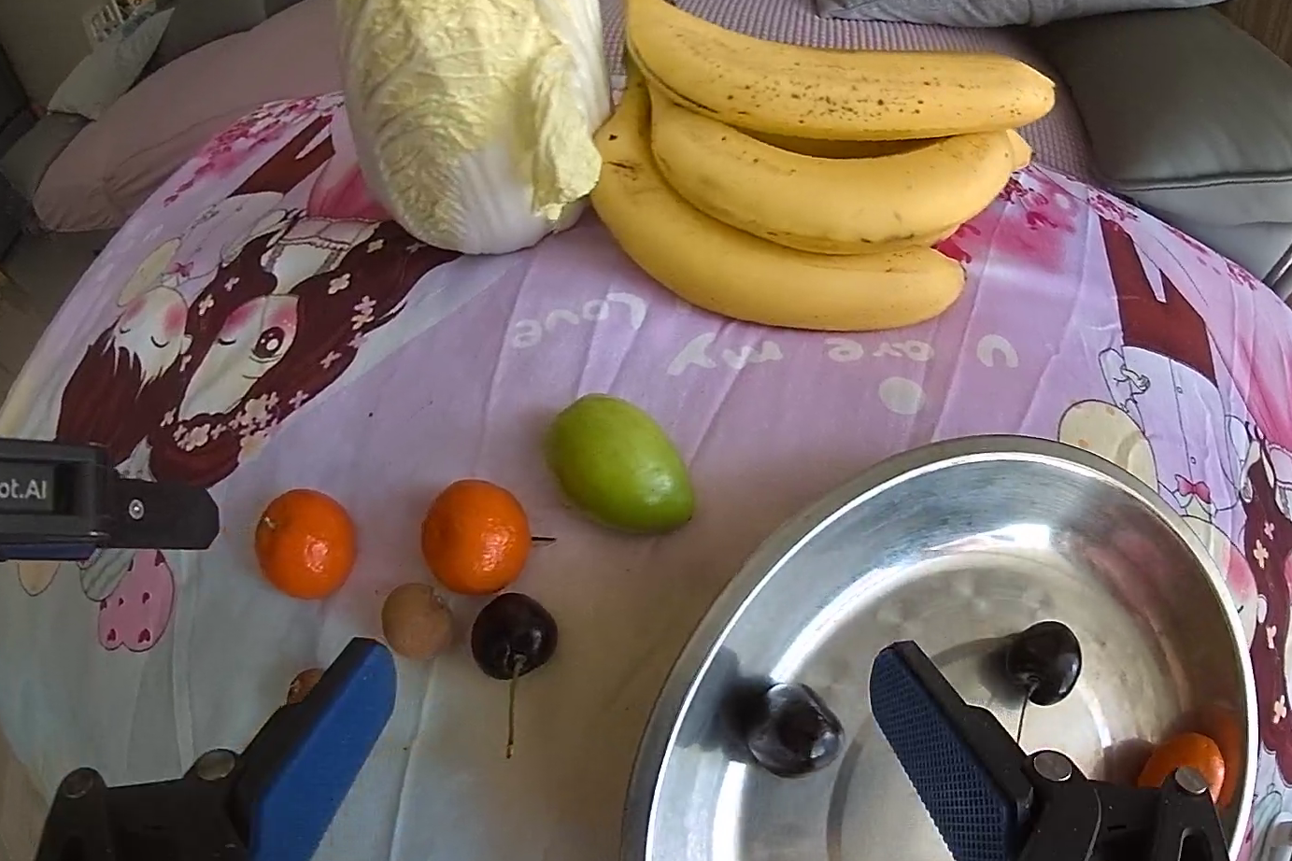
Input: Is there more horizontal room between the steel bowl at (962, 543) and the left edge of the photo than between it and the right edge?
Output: yes
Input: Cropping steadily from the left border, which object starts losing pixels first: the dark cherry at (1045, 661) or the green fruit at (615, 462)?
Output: the green fruit
